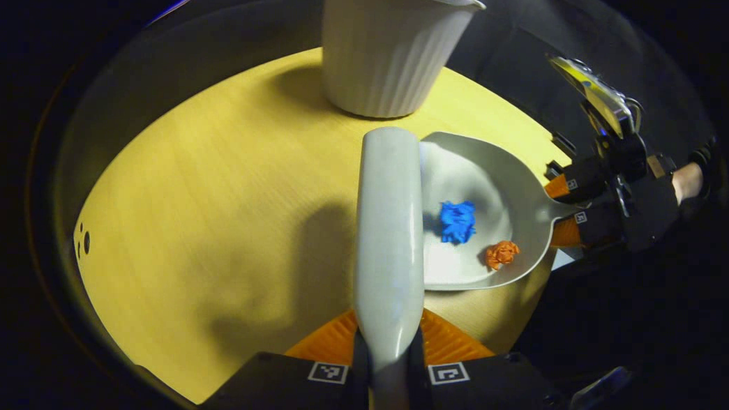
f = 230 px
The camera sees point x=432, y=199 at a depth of twenty-four centimetres.
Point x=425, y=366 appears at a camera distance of seven centimetres.
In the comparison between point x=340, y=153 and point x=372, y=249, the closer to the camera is point x=372, y=249.
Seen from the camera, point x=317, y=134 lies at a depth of thirty-one centimetres.
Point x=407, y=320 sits ten centimetres from the camera.
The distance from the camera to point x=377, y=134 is fifteen centimetres.
